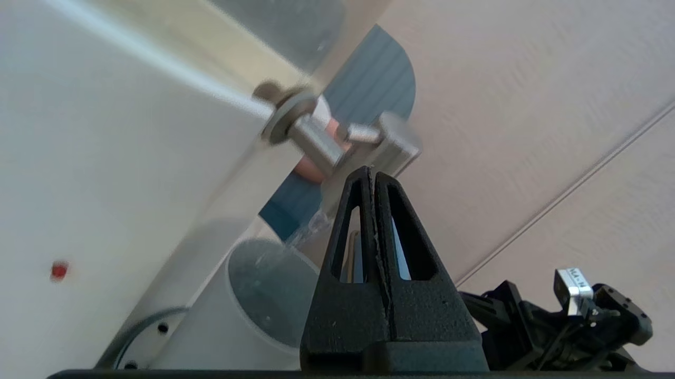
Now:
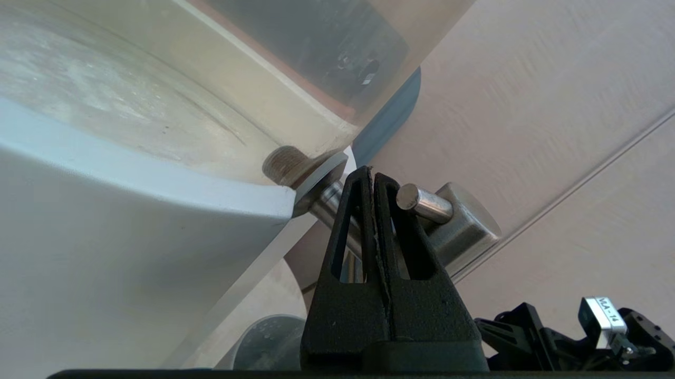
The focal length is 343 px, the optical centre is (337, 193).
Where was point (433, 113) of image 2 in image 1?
[430, 121]
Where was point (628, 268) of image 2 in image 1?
[625, 272]
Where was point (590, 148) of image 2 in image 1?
[581, 152]
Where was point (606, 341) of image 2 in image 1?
[576, 308]
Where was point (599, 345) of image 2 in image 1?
[570, 312]
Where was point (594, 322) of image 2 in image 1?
[564, 290]
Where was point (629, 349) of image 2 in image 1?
[595, 311]
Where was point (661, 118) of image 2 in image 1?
[647, 123]
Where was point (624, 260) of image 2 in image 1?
[621, 263]
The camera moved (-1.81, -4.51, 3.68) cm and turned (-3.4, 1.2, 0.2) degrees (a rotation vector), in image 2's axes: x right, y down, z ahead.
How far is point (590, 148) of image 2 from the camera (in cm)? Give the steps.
Match in image 1: (581, 152)
Lens distortion: small
Without the rotation = (581, 152) rotated by (3.4, -1.2, -0.2) degrees = (572, 131)
Disparity in x = 572 - 590 = -18 px
Pixels from centre = 572 - 337 = 235 px
Depth = (focal length * move right - pixels from centre * move ahead) / disparity = (343 * (-1.81) - 235 * 3.68) / (-18) = (-620.83 - 864.8) / (-18) = -1485.63 / (-18) = 82.5 cm
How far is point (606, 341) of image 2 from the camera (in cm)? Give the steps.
Match in image 1: (576, 308)
Lens distortion: small
Without the rotation = (576, 308) rotated by (3.4, -1.2, -0.2) degrees = (562, 284)
Disparity in y = 284 - 341 = -57 px
Pixels from centre = 284 - 193 = 91 px
Depth = (focal length * move down - pixels from centre * move ahead) / disparity = (343 * (-4.51) - 91 * 3.68) / (-57) = (-1546.93 - 334.88) / (-57) = -1881.81 / (-57) = 33.0 cm
